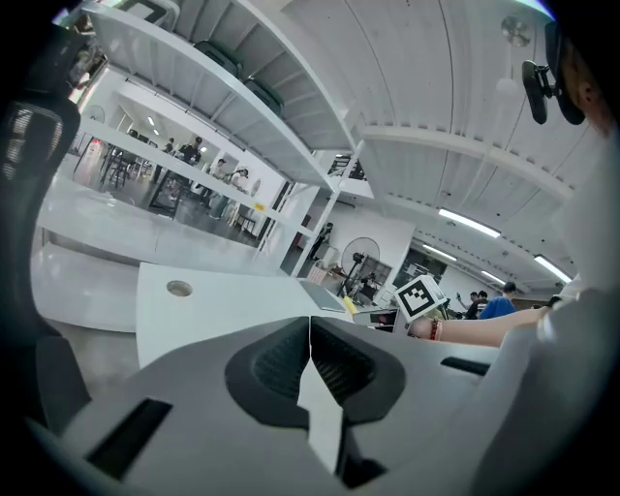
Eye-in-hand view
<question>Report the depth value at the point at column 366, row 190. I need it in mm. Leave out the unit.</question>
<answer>3909</answer>
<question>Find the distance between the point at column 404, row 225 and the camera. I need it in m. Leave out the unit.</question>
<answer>4.206</answer>
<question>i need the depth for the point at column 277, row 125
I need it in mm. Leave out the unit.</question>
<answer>634</answer>
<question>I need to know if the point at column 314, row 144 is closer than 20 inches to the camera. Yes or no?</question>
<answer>No.</answer>
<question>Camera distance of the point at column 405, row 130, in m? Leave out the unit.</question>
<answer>1.495</answer>
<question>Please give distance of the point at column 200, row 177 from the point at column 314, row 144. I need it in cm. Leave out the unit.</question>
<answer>129.5</answer>
